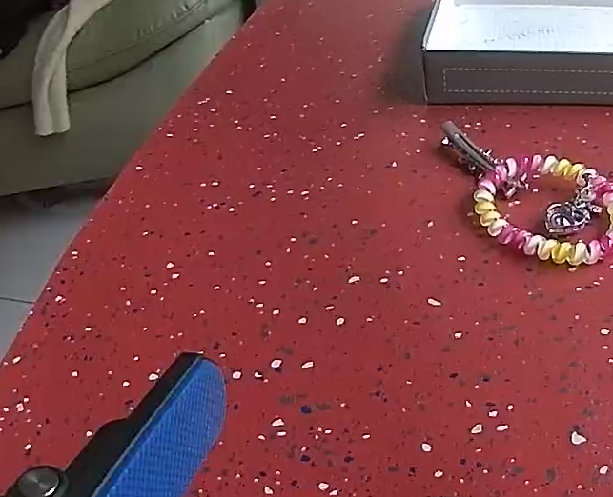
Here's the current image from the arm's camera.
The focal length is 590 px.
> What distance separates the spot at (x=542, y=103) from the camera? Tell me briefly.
Measured from the camera, the spot at (x=542, y=103) is 32.6 cm away.
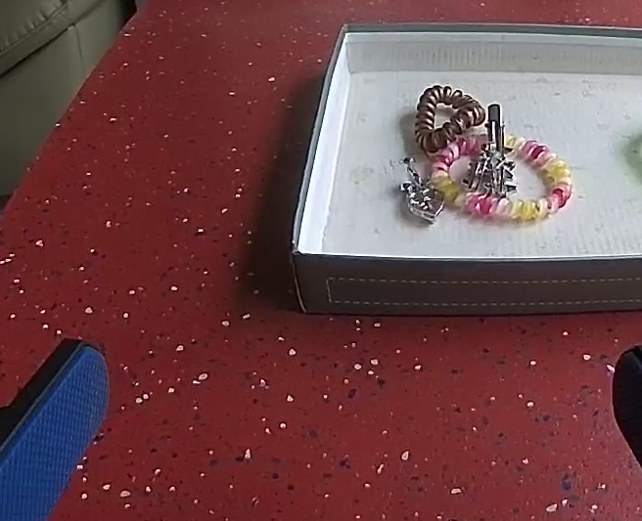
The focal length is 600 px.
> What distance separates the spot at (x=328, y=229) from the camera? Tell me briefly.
Measured from the camera, the spot at (x=328, y=229) is 28.5 cm away.
